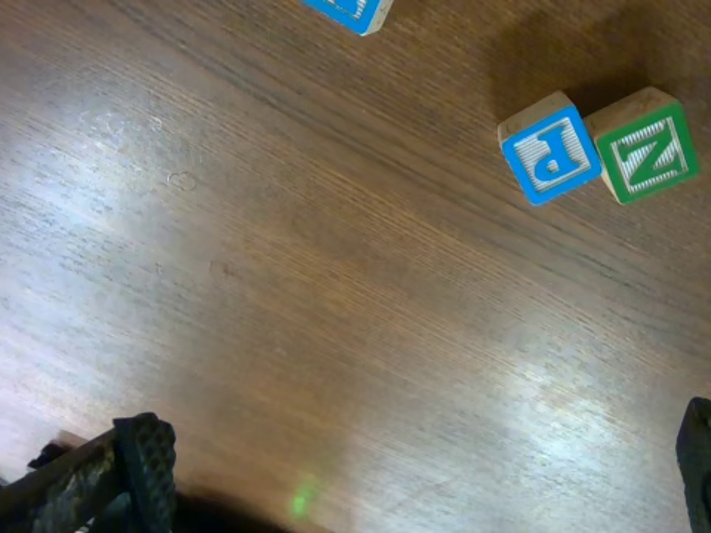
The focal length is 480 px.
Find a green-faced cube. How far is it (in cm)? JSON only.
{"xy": [639, 131], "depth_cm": 17.2}
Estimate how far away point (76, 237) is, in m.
0.266
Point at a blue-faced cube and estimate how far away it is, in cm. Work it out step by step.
Location: (547, 145)
Edge pixels: (511, 167), (585, 130)
Apparent size = sqrt((585 - 511)**2 + (167 - 130)**2) = 83 px
Real size ~ 2.9 cm
Depth = focal length * real size / apparent size = 480 * 2.9 / 83 = 16.8 cm
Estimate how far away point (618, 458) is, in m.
0.297
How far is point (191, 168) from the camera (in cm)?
23.6
